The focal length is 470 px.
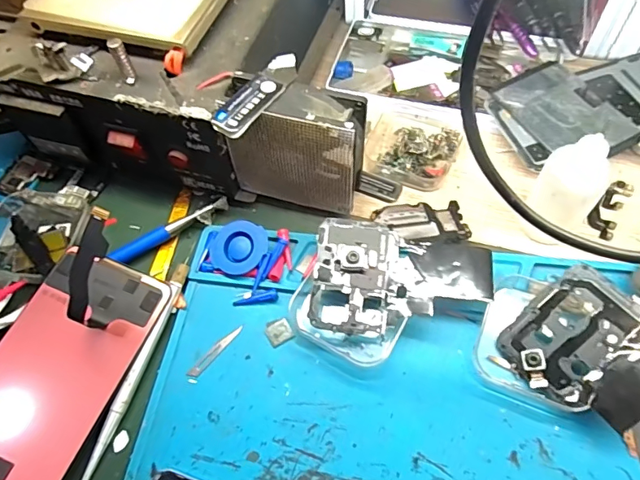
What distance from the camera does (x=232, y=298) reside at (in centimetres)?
29.5

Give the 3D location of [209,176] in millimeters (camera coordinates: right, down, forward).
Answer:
(-73, -43, 309)

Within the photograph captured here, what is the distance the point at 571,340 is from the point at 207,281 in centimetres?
21.2

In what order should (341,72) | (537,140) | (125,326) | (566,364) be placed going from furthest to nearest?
(341,72)
(537,140)
(125,326)
(566,364)

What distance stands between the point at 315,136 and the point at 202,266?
0.363ft

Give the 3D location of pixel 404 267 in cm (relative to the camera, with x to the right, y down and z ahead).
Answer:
(4.9, 1.5, 27.4)

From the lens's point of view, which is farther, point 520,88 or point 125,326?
point 520,88

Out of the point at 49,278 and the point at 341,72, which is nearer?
the point at 49,278

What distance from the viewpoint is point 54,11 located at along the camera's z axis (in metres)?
0.280

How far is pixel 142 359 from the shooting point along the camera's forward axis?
0.899 ft

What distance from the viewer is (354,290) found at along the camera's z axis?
0.273 m

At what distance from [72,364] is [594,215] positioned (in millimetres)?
336

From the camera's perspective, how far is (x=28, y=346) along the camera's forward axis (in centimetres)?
27.0

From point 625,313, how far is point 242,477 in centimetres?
21.5

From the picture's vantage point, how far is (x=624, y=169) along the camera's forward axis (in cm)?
32.7

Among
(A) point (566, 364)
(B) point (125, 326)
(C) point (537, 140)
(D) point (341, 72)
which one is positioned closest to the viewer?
(A) point (566, 364)

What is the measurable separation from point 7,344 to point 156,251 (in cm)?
9.6

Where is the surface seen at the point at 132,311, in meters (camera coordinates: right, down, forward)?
(-0.112, 0.042, 0.282)

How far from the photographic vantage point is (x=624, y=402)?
0.233m

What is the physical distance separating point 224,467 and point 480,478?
0.129 m

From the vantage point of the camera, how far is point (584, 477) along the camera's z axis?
0.236m

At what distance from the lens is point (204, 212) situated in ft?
1.044

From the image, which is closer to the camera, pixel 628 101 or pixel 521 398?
pixel 521 398
